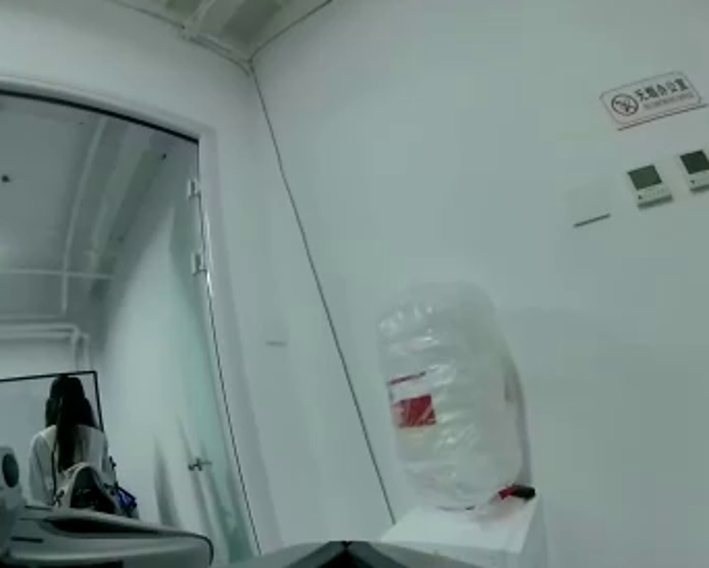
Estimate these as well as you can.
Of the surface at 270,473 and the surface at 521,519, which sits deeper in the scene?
surface at 270,473
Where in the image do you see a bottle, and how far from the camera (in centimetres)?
450,392, 54.2 cm
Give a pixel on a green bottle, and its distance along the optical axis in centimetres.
Green bottle not visible.
